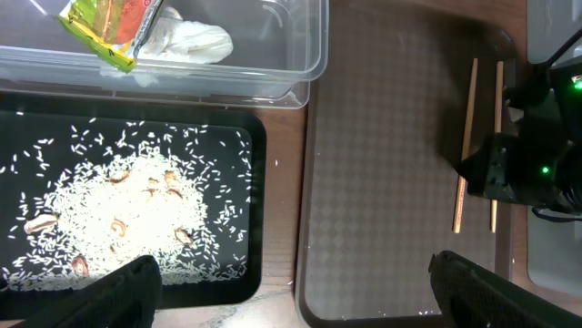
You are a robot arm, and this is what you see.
> In this photo, does pixel x=141, y=66 lie less than 10 centimetres from the point the shot was taken from?
No.
> Next: pixel x=414, y=46 or pixel x=5, y=203, which is closer to the camera?
Pixel x=5, y=203.
> Need depth of pixel x=521, y=46 from the camera.
43.6 centimetres.
